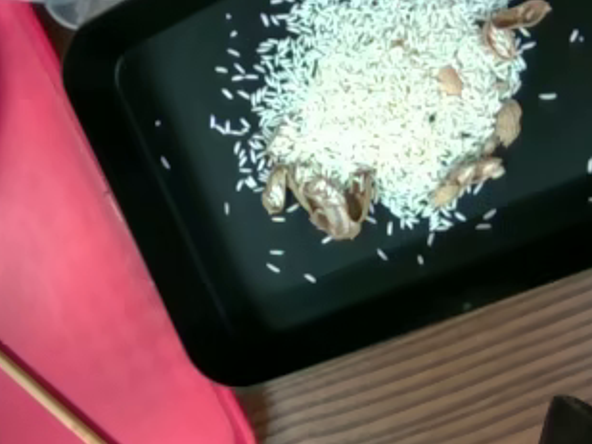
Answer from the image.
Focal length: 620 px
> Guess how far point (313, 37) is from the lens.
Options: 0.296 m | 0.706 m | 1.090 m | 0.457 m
0.296 m
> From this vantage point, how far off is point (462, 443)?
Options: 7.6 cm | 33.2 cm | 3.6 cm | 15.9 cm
33.2 cm
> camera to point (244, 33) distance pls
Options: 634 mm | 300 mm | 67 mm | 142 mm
300 mm
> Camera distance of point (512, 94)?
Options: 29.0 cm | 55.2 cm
29.0 cm
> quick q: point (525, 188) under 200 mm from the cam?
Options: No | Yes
No
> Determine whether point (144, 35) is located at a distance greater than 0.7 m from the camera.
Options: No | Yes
No
